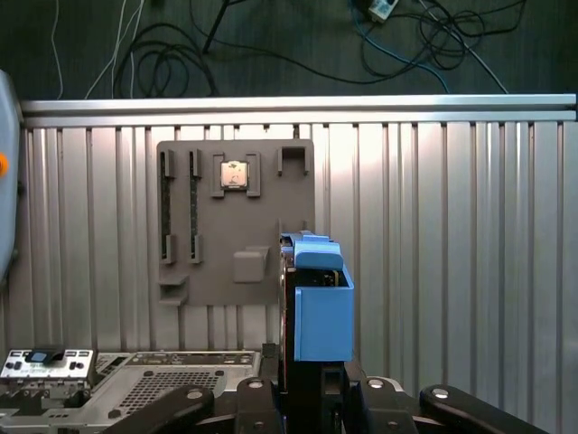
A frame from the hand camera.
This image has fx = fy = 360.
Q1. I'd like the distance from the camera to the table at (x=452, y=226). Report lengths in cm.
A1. around 48.3 centimeters

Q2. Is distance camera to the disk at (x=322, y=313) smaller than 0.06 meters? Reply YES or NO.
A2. NO

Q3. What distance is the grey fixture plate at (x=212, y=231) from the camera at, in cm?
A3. around 47.2 centimeters

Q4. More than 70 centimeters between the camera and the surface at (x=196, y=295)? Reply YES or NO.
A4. NO

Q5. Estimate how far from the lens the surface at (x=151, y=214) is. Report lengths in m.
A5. around 0.482 meters

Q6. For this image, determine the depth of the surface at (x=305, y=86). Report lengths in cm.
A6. around 132.1 centimeters

